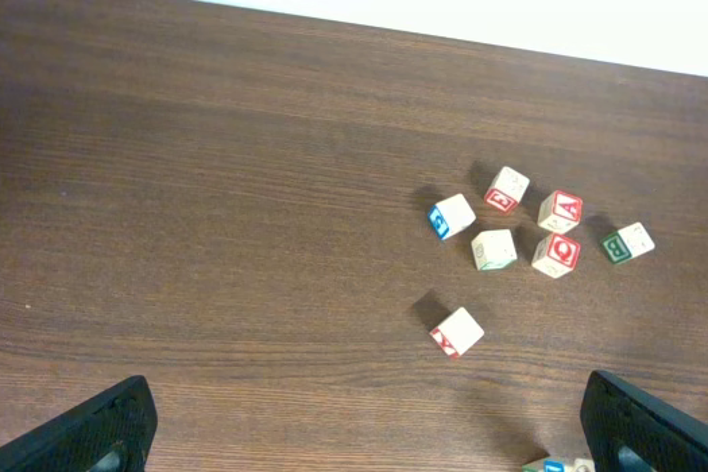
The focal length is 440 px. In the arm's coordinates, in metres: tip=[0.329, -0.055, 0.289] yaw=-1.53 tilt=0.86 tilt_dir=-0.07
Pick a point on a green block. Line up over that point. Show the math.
Green block: at (618, 251)
Where the gripper would land: (320, 418)
Offset right in the picture ≈ 0.299 m
Offset up in the picture ≈ 0.166 m
Picture right, in the arm's axes = (cos(yaw), sin(yaw)) = (cos(-1.53), sin(-1.53)) = (0.041, -0.999)
Picture up, in the arm's axes = (-sin(yaw), cos(yaw)) = (0.999, 0.041)
Move = offset right × picture right + offset up × picture up = 0.299 × (0.041, -0.999) + 0.166 × (0.999, 0.041) = (0.178, -0.292) m
Goal = tip + move = (0.329, -0.055) + (0.178, -0.292) = (0.507, -0.347) m
Length of the move = √(0.178² + (-0.292)²) = 0.342 m
Lined up to begin with (within 0.02 m)? 0.342 ≥ 0.02, so no
